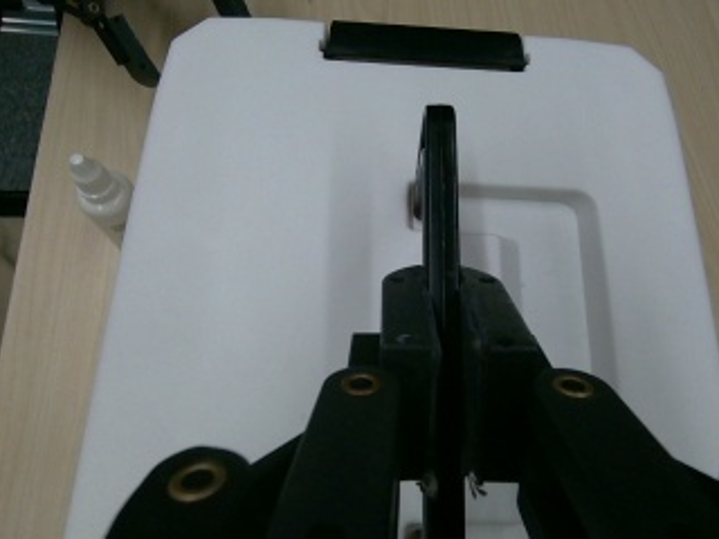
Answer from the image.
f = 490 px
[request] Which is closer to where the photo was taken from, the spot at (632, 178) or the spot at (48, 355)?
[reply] The spot at (632, 178).
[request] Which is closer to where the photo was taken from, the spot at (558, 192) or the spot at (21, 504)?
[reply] The spot at (558, 192).
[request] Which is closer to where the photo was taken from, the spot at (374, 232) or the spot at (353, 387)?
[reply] The spot at (353, 387).
